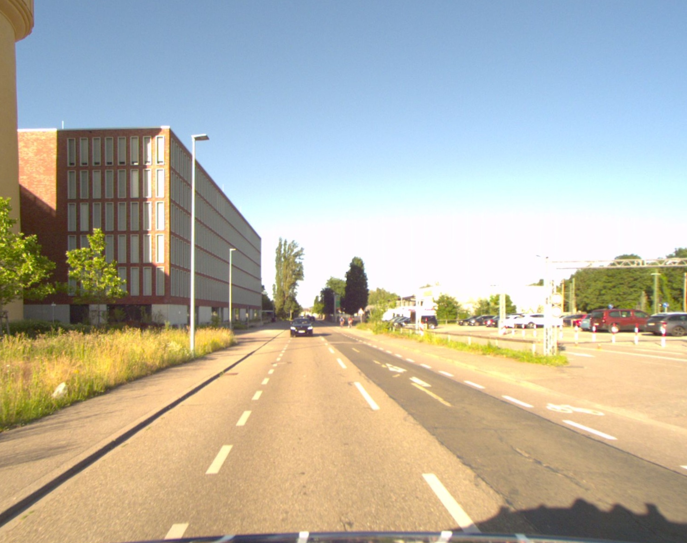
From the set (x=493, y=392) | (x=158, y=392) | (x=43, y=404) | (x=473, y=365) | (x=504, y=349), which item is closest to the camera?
(x=43, y=404)

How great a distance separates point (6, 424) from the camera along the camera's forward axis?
5850 millimetres

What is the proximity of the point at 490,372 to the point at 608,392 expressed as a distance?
3.86 metres

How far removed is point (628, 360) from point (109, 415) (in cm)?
1668

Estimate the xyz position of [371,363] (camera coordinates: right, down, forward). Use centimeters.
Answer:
(93, 340, 1532)

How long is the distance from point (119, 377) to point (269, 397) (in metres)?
3.95

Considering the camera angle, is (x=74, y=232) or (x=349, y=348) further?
(x=74, y=232)

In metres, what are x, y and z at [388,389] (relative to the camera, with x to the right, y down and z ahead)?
(0.99, 2.76, 9.70)

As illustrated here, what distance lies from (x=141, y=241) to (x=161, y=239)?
6.91 ft

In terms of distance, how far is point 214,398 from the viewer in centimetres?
872

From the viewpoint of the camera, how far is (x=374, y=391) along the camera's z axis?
9351mm

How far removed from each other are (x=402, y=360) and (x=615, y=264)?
8.29 metres

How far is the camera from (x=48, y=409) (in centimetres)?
662

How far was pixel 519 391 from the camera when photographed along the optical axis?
10.6 m

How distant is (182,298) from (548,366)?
40112 millimetres

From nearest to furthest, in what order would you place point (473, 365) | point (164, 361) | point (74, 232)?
point (164, 361) < point (473, 365) < point (74, 232)

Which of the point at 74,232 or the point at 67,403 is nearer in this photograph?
the point at 67,403

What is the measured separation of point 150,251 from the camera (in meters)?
42.8

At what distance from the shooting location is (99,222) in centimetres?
4280

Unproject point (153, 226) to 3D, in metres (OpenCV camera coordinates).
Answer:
(-20.00, -4.61, 42.81)

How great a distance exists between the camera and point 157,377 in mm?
11095

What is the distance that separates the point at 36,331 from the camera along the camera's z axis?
1935cm

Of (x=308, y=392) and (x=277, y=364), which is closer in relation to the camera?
(x=308, y=392)
